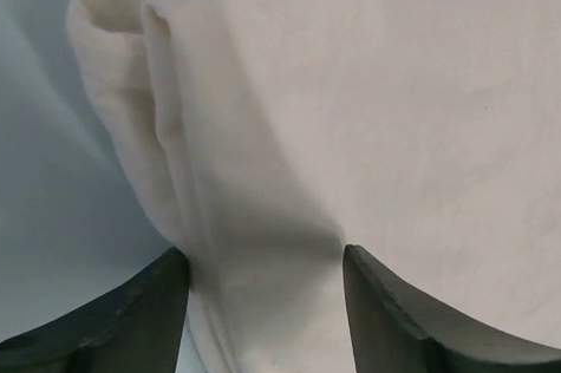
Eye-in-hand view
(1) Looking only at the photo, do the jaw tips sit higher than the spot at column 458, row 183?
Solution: Nope.
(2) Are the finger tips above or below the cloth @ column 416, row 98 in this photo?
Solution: In the photo, the finger tips are below the cloth @ column 416, row 98.
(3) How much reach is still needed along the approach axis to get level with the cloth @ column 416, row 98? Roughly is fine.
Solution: Still 4 centimetres.
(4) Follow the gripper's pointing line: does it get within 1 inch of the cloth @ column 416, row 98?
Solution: nope
